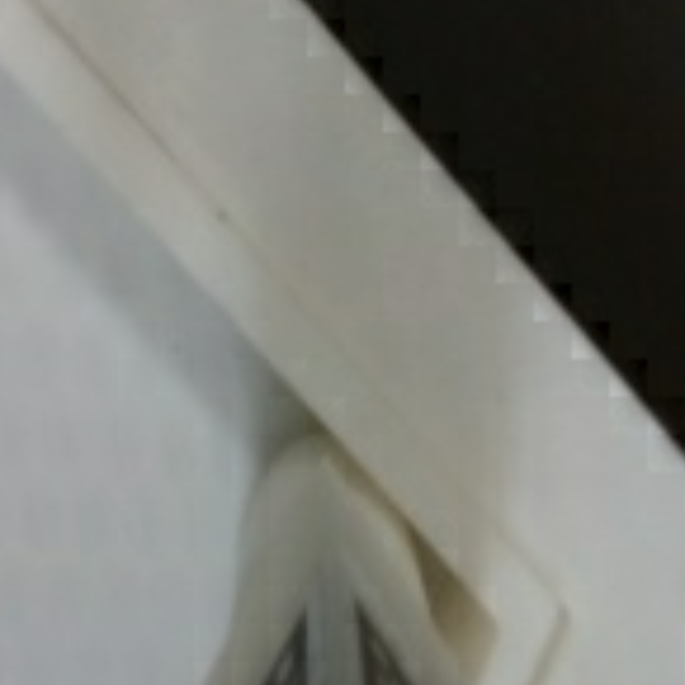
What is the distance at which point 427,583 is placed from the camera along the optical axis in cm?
12.3

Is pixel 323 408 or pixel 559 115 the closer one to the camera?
pixel 323 408

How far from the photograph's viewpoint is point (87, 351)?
13.6cm

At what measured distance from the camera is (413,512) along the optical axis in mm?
114

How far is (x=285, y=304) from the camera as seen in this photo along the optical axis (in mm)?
110

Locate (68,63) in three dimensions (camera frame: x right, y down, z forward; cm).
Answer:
(-3.9, -2.2, 10.5)

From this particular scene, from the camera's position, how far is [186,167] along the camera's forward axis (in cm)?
10.7

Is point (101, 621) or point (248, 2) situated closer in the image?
point (248, 2)

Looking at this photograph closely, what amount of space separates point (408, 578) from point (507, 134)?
0.164 ft

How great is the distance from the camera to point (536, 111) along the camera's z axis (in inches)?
5.36

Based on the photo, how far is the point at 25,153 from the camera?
132 millimetres

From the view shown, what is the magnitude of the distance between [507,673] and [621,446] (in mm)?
26

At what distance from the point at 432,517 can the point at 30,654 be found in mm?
81

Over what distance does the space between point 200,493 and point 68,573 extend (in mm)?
27

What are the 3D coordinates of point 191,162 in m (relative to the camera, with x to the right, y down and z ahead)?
(-0.022, -0.015, 0.107)

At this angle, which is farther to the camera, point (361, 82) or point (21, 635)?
point (21, 635)

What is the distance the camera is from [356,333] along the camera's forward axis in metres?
0.111

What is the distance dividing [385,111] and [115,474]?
0.218 feet

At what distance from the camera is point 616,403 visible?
113 mm

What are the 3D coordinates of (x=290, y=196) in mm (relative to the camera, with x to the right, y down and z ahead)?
(-8, -12, 108)
